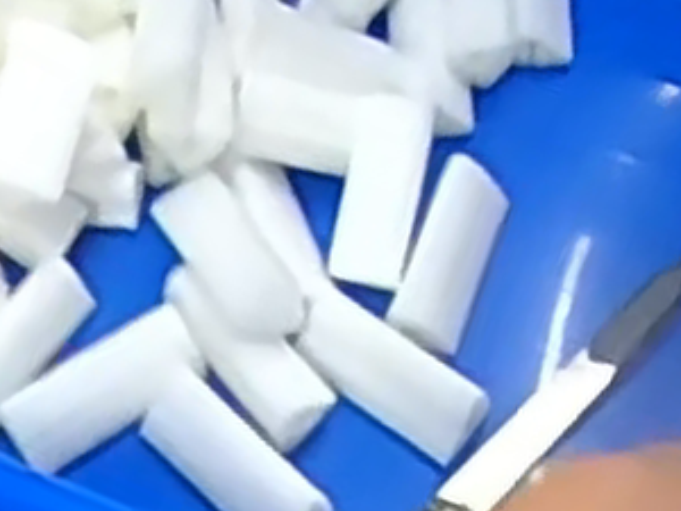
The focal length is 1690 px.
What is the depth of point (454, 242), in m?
0.405
